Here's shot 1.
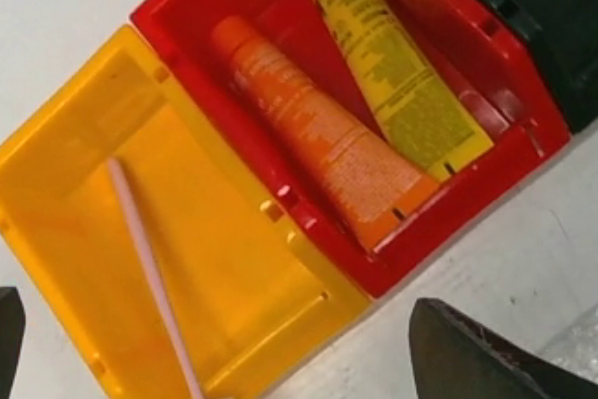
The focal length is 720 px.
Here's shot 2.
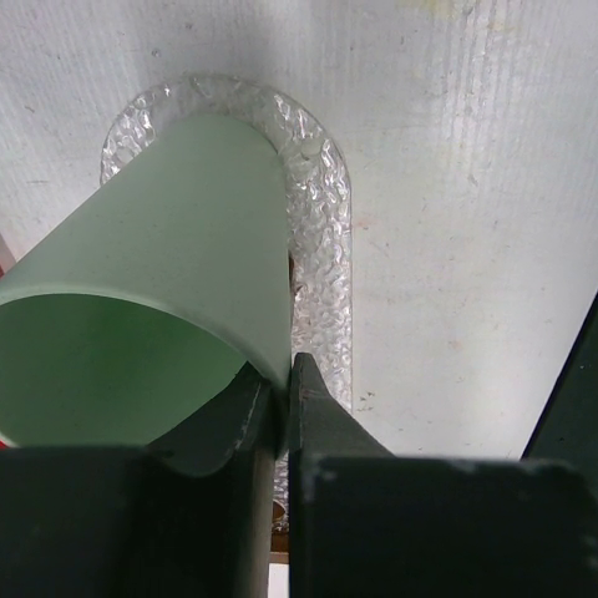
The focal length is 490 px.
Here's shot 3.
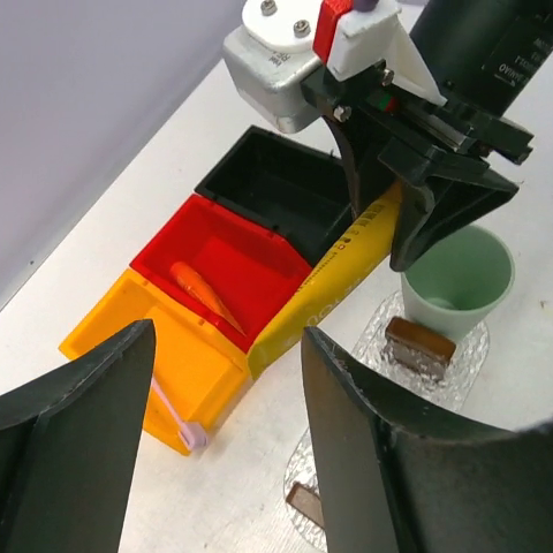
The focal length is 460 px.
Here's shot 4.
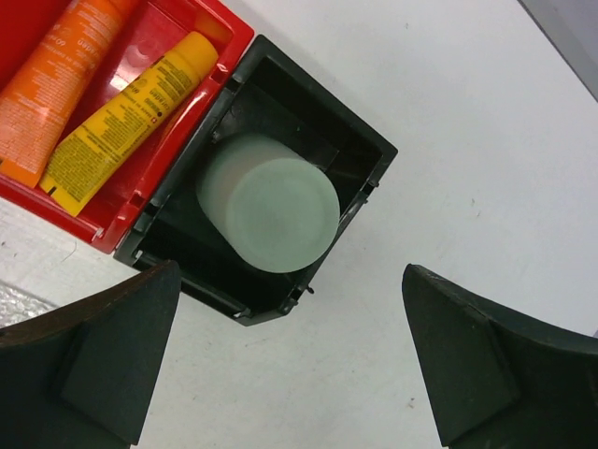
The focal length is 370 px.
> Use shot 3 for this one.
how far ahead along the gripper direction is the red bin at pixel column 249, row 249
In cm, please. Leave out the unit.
30.4
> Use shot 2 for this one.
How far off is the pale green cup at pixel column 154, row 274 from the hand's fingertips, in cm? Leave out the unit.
5.8
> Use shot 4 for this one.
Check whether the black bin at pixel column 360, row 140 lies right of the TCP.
Yes
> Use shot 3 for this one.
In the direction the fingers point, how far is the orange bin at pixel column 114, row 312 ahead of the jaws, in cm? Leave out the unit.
22.2
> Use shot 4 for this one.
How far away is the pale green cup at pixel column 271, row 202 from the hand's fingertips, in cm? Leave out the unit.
4.6
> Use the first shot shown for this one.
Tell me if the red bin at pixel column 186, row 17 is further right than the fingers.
No
